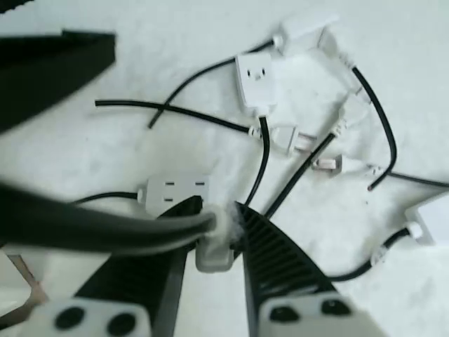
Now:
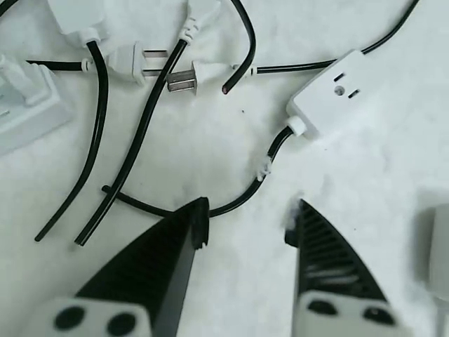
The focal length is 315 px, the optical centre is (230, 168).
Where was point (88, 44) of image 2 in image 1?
[260, 118]
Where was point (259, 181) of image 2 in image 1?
[371, 265]
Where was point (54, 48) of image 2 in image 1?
[228, 110]
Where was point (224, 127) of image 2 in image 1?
[347, 210]
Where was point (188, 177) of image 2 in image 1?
[309, 242]
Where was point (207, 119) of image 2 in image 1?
[335, 199]
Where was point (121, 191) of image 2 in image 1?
hidden
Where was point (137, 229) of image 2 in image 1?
hidden
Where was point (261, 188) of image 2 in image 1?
[370, 271]
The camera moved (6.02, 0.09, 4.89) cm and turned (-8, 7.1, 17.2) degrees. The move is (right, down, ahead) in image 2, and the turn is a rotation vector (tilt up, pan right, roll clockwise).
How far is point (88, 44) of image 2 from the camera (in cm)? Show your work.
Match in image 1: (260, 118)
Lens distortion: small
With the camera's turn undone = (260, 118) rotated by (8, -7.1, -17.2) degrees = (198, 71)
Disparity in x = 198 - 88 = 110 px
Pixels from centre = 198 - 230 = -32 px
Depth = (focal length * move right - pixels from centre * move ahead) / disparity = (315 * 6.02 - (-32) * 4.89) / 110 = (1896.3 - (-156.48)) / 110 = 2052.78 / 110 = 18.7 cm
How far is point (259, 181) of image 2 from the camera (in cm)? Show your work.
Match in image 1: (371, 265)
Lens distortion: small
With the camera's turn undone = (371, 265) rotated by (8, -7.1, -17.2) degrees = (338, 179)
Disparity in x = 338 - 259 = 79 px
Pixels from centre = 338 - 230 = 108 px
Depth = (focal length * move right - pixels from centre * move ahead) / disparity = (315 * 6.02 - 108 * 4.89) / 79 = (1896.3 - 528.12) / 79 = 1368.18 / 79 = 17.3 cm
